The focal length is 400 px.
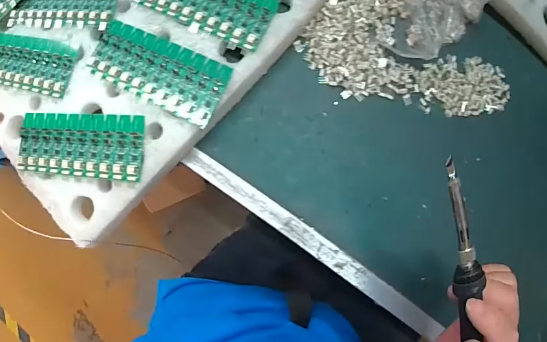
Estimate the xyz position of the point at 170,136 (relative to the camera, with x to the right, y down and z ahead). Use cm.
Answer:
(-9.3, -3.1, 35.3)

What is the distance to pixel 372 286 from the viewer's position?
37.6 centimetres

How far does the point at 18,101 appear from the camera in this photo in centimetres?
35.7

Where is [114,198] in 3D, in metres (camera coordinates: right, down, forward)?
(-0.148, 0.027, 0.350)

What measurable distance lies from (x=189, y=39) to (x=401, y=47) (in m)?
0.22

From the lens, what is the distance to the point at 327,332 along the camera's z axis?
16.20 inches

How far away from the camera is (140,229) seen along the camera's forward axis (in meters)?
1.10

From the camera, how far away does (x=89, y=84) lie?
0.36m

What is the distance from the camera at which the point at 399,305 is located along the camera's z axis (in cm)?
37.3

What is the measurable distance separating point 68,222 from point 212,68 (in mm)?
206

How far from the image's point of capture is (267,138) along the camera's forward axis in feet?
1.28

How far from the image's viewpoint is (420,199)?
0.38 metres

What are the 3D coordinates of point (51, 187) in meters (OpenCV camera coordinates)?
(-0.219, 0.019, 0.351)

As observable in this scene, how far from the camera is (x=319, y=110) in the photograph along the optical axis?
39.0cm
